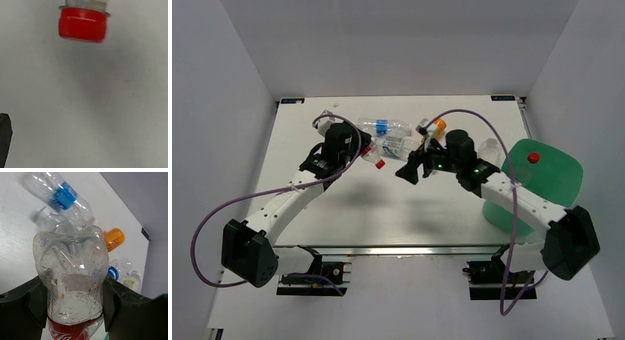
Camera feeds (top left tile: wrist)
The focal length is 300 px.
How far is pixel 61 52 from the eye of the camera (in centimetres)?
43.1

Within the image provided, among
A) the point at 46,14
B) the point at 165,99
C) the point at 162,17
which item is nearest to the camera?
the point at 165,99

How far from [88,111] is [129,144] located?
0.068 metres

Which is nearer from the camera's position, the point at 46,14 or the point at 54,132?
the point at 54,132

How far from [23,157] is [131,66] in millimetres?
181

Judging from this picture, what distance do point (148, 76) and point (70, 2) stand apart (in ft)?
0.672

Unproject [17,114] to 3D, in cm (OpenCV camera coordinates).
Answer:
(-9.1, 4.3, 42.2)

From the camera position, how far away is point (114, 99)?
0.374 metres

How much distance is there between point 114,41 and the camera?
40.4 cm

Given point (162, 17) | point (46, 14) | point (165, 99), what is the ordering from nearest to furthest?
point (165, 99) → point (162, 17) → point (46, 14)

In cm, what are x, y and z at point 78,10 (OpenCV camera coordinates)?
(-0.3, -4.4, 18.5)

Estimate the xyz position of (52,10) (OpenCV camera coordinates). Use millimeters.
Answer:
(-47, -111, 464)

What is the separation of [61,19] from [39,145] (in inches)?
9.43

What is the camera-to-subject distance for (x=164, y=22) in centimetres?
38.5

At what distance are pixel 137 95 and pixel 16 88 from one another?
0.176 metres

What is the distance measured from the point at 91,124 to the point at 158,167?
9.6cm

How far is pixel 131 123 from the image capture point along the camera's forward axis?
355 mm

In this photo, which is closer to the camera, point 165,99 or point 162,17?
point 165,99

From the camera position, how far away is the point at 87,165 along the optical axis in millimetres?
359

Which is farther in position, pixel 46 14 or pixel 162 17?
pixel 46 14

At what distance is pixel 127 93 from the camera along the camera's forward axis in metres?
0.371

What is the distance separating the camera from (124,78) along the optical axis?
1.244 ft

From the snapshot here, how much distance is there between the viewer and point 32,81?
432mm
